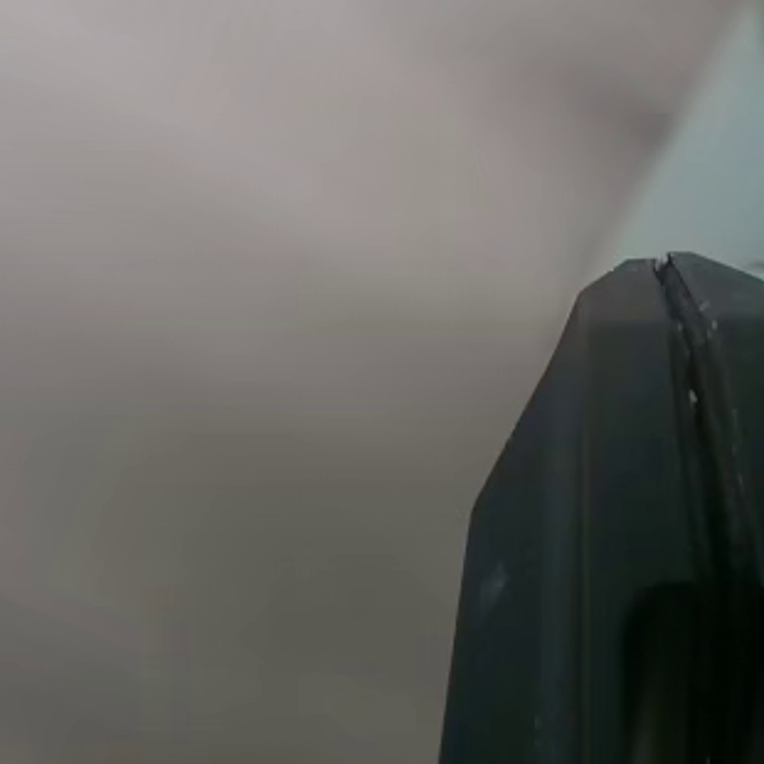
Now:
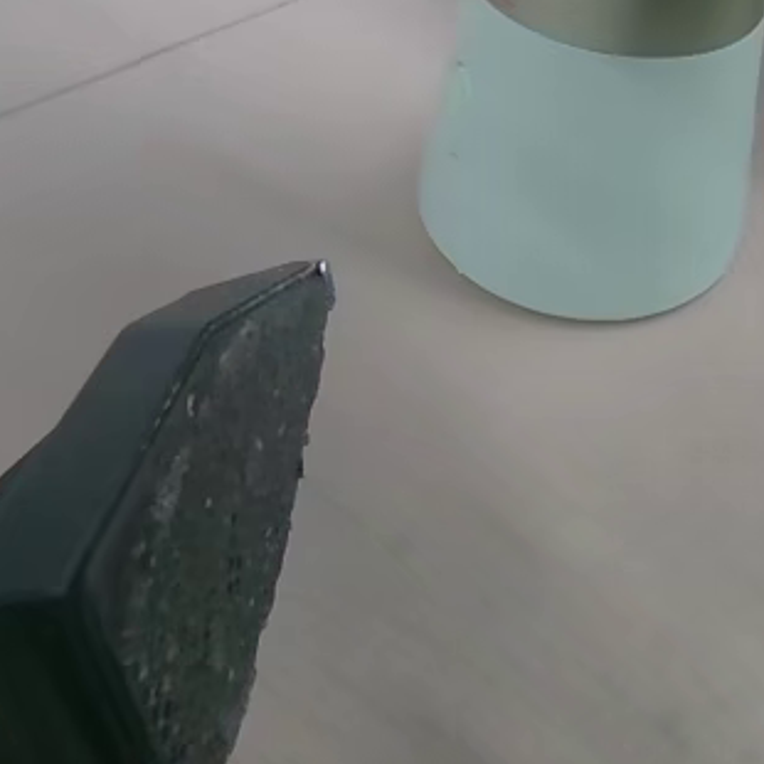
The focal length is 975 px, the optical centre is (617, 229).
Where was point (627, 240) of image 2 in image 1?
moved
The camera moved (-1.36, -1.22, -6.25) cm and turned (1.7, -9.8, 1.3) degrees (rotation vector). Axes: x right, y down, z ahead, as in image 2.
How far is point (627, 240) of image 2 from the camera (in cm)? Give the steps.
In image 1: it moved, so can't triangulate
Depth by eye ≈ 20.6 cm
